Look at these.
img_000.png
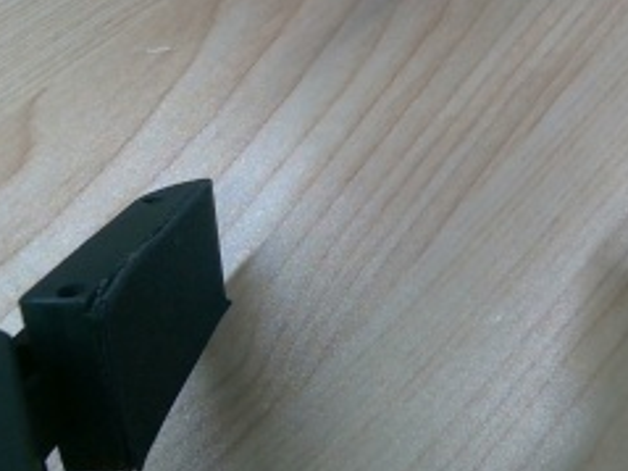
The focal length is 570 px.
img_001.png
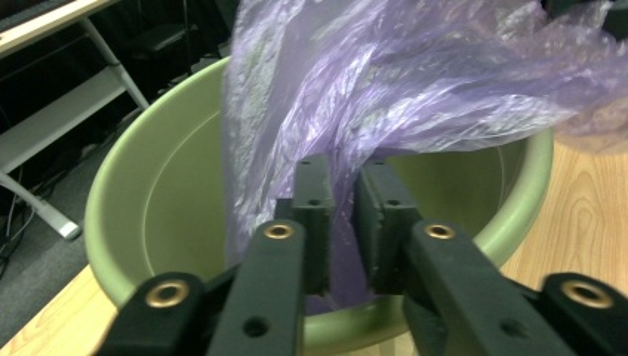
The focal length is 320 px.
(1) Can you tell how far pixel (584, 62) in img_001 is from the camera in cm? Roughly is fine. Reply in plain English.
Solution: I'd say 12 centimeters.
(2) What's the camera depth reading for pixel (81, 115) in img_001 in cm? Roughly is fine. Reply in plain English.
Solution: About 166 centimeters from the camera.
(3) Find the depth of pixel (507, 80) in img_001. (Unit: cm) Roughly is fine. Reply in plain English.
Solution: Roughly 11 centimeters from the viewpoint.
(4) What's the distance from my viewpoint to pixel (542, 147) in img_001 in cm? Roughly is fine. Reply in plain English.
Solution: Depth: 10 centimeters.
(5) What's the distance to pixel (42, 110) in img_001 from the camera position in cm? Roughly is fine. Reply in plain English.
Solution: 155 centimeters or so.
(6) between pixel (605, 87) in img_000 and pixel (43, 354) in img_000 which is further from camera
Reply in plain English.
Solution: The farther one is pixel (605, 87) in img_000.
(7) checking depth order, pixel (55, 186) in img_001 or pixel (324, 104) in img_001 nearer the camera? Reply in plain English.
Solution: Pixel (324, 104) in img_001, it seems.
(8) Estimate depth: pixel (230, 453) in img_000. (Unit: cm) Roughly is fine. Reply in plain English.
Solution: Close to 10 centimeters.
